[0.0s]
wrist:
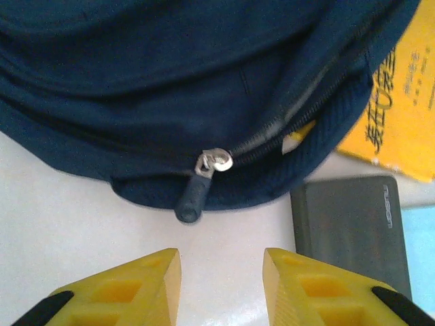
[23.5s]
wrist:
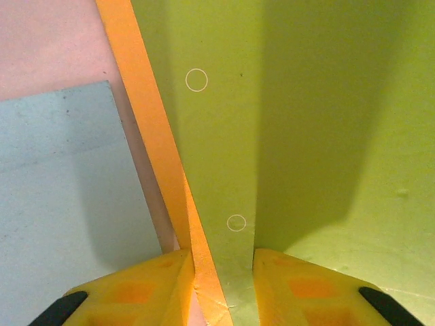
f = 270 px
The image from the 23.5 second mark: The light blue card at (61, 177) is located 5.8 cm from the end effector's fingertips.
